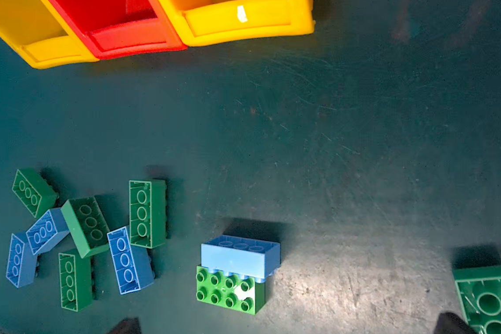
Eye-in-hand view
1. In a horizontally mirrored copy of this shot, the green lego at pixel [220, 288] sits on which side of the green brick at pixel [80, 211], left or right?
left
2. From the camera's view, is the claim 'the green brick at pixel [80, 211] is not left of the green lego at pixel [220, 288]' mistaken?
yes
